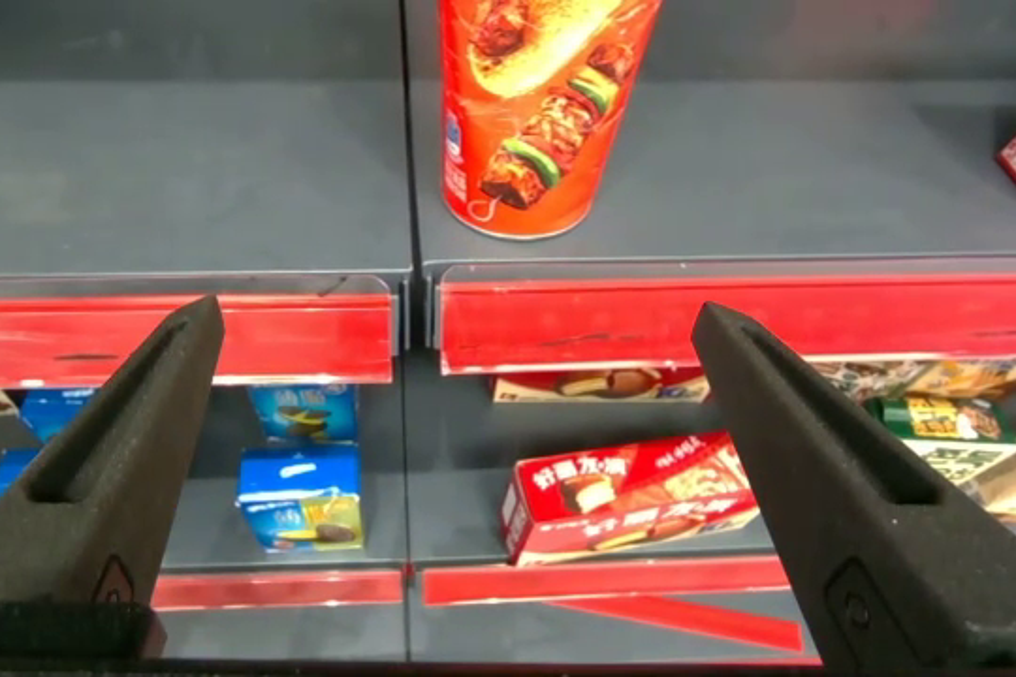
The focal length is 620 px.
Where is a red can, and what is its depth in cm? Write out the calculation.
Position in the image: (535, 113)
Edges: (444, 119), (621, 119)
Span in pixels = 621 − 444 = 177 px
Real span ≈ 6.2 cm
Distance = focal length × real span ÷ span in pixels = 620 × 6.2 ÷ 177 = 21.7 cm
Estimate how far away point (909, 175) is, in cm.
27.2
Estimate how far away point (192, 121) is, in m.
0.301
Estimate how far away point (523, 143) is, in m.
0.213
